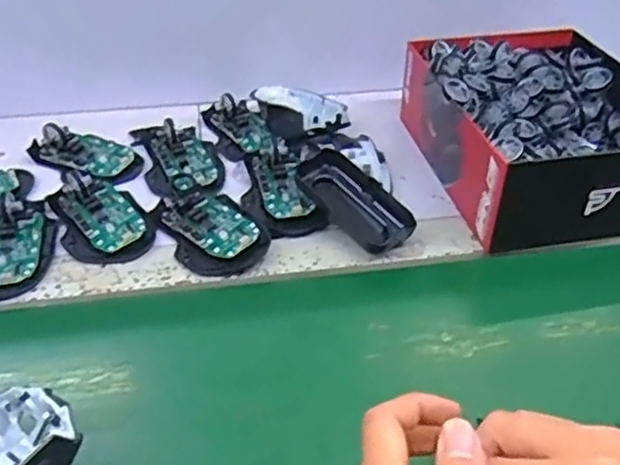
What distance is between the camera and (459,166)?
55.7 centimetres

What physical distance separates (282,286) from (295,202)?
0.088 meters

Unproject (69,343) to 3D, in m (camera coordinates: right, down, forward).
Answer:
(-0.170, 0.078, 0.458)

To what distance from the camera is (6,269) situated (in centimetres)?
50.9

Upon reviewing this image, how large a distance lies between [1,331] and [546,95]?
517 millimetres

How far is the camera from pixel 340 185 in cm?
57.2

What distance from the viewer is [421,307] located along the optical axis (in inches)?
19.46

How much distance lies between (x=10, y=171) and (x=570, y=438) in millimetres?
541

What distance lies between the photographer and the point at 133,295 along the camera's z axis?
0.497 metres

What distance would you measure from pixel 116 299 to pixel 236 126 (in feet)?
0.829

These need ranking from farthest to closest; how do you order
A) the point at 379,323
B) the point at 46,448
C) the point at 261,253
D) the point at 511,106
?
the point at 511,106 → the point at 261,253 → the point at 379,323 → the point at 46,448

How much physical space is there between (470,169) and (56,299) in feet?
1.140

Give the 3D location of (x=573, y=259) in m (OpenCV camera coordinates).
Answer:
(0.218, 0.022, 0.537)

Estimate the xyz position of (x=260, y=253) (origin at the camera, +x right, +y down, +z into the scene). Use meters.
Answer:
(-0.040, 0.017, 0.525)

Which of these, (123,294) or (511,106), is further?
(511,106)

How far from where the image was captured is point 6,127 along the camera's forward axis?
69.4cm

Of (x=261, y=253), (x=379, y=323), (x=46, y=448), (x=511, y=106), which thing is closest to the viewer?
(x=46, y=448)

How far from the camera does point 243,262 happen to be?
1.697 feet

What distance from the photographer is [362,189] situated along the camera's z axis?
56.3 cm

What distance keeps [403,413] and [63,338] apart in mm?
273

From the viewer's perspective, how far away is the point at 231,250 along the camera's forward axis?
514 mm

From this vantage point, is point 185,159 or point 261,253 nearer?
point 261,253
